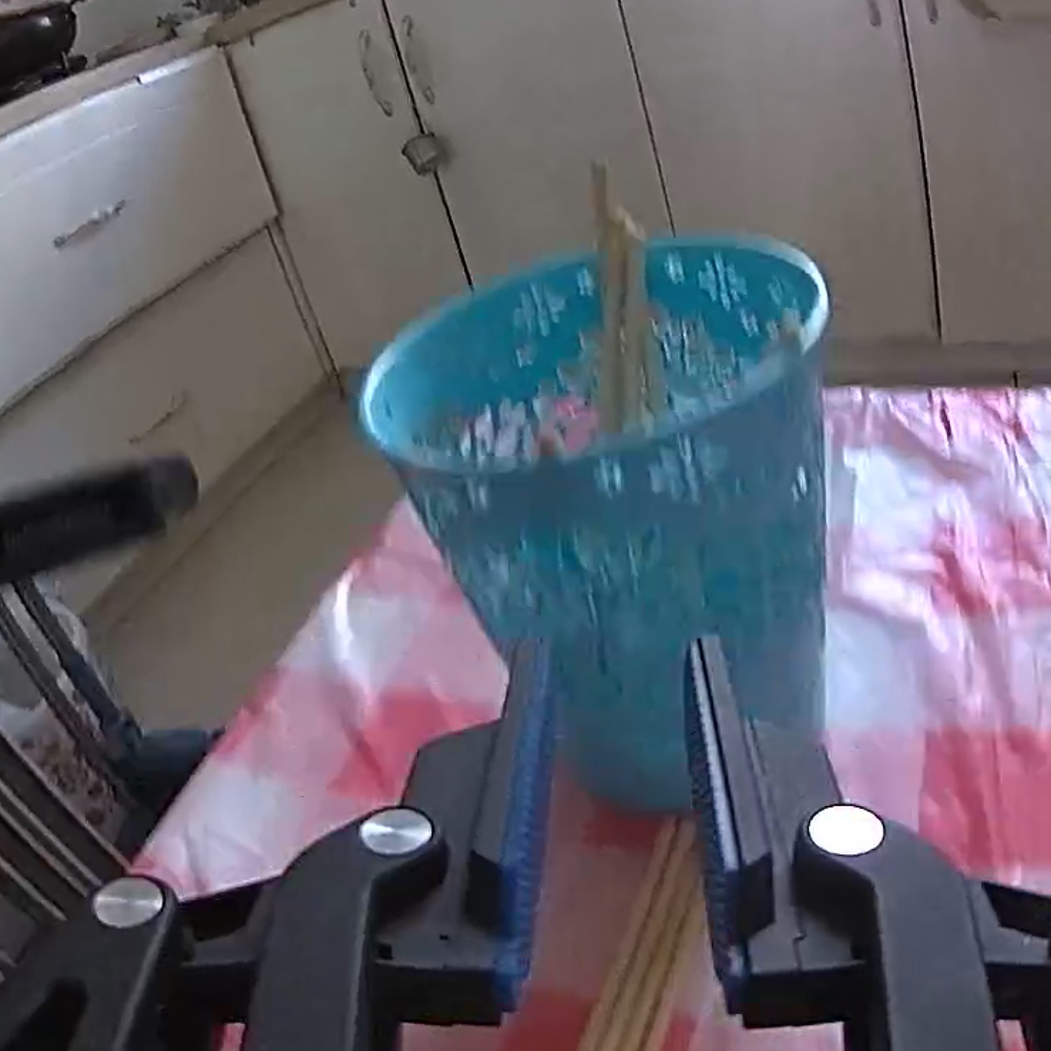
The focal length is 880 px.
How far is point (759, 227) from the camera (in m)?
1.222
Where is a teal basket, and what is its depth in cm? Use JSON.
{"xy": [618, 550], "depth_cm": 20.7}
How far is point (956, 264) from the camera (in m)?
1.148
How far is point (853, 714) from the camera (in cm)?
30.2
